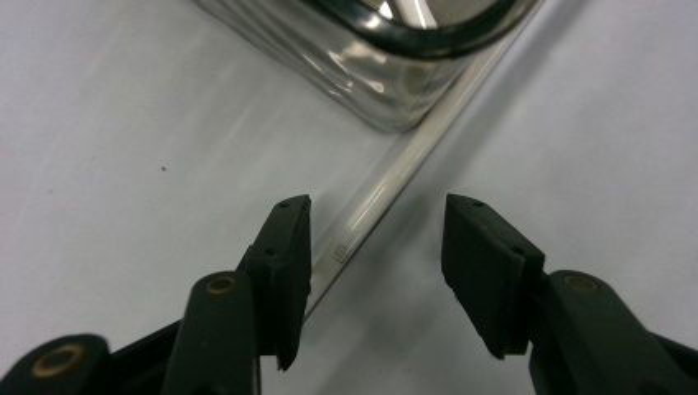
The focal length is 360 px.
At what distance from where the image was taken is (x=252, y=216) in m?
0.117

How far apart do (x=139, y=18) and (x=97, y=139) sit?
43mm

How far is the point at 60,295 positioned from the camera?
124 mm

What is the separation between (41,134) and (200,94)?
0.191 feet

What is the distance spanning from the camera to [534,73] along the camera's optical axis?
109 millimetres

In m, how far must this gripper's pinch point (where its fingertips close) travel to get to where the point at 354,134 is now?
0.029

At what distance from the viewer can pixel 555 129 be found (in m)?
0.109

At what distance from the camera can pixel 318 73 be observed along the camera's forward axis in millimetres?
109

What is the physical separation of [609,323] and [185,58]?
131 mm

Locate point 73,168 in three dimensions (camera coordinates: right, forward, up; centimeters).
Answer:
(-9.5, 12.2, 1.0)

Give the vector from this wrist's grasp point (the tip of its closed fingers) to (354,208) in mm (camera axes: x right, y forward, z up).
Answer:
(-8, 1, 4)

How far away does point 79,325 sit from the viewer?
123 millimetres

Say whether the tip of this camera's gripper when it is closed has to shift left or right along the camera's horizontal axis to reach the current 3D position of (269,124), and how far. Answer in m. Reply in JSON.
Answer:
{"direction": "left", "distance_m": 0.035}

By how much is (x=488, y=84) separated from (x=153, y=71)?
0.355ft

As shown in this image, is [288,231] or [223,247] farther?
[223,247]

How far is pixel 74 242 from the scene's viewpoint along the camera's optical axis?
0.402ft

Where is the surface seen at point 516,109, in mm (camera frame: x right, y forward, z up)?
(52, 110, 27)

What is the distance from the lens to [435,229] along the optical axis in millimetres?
113

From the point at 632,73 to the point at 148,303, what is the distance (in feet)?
0.560

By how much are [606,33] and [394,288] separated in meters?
0.101

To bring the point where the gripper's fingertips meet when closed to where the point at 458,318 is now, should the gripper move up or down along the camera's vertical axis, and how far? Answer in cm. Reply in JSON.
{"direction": "down", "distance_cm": 3.1}

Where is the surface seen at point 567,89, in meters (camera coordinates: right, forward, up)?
(0.067, 0.108, 0.033)

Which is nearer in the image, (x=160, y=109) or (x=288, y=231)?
(x=288, y=231)

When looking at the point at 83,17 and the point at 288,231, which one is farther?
the point at 83,17

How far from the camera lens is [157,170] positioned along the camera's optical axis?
11.9 cm
